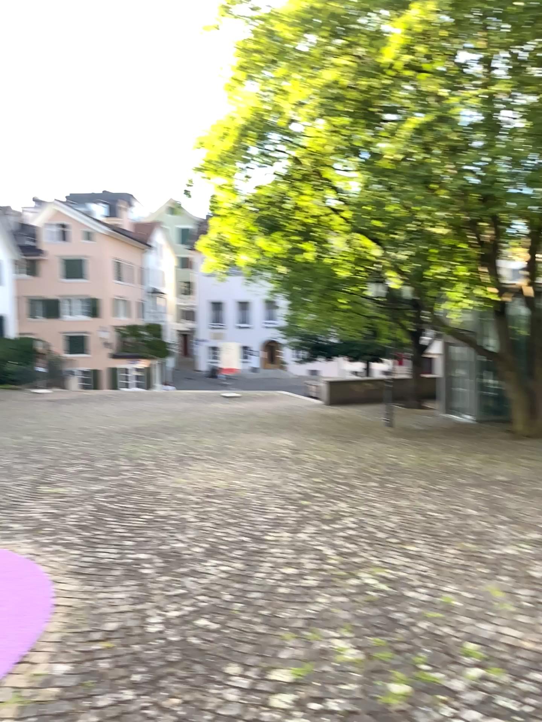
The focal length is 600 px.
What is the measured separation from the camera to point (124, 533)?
4.73m

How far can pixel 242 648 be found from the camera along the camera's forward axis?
2699 mm

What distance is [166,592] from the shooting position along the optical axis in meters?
3.42

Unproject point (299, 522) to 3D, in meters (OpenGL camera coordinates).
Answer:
(0.24, -1.35, -4.80)

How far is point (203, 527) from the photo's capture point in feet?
15.6

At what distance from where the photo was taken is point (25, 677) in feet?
8.34

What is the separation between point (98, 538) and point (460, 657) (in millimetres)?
2944

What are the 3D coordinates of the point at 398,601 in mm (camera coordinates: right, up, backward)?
(678, -1311, -3172)

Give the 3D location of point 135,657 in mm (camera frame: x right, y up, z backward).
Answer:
(-599, -1357, -2674)

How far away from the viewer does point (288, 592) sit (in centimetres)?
334

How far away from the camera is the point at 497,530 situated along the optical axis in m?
4.42

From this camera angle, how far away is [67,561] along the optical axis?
406 centimetres

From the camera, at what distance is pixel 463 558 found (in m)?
3.81

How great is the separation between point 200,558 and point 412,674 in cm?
187
